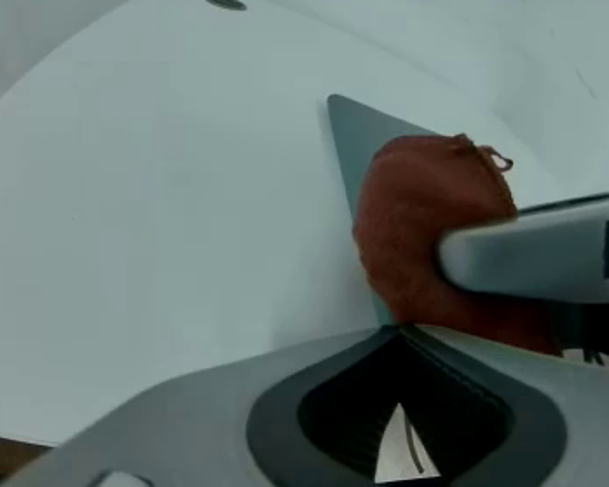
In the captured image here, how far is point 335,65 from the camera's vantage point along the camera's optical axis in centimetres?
31.6

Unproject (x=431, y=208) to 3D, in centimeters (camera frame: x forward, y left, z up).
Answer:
(9.7, -5.0, 1.3)

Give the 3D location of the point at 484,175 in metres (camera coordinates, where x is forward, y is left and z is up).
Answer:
(0.091, -0.074, 0.028)

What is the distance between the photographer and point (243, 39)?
10.67 inches

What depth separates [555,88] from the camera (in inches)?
20.73

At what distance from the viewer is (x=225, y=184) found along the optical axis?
15.6cm

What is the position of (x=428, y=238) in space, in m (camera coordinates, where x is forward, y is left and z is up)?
(0.098, -0.049, 0.001)

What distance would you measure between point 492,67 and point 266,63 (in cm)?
68.7

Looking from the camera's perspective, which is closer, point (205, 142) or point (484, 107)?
point (205, 142)

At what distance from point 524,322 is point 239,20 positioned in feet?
1.463

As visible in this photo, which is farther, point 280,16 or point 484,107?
point 484,107

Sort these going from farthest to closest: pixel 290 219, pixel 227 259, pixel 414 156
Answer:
1. pixel 290 219
2. pixel 227 259
3. pixel 414 156

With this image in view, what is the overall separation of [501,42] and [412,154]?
2.486ft

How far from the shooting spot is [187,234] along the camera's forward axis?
13.2 centimetres

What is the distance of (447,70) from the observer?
0.532m

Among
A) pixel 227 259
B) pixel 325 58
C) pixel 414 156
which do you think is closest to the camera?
pixel 414 156

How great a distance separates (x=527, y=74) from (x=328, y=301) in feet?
3.042

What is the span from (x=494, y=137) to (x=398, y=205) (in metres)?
0.526

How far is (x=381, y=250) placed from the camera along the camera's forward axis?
105 millimetres

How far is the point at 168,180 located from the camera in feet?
0.472

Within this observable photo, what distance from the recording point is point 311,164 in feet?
0.614

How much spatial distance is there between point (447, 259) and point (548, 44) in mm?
924
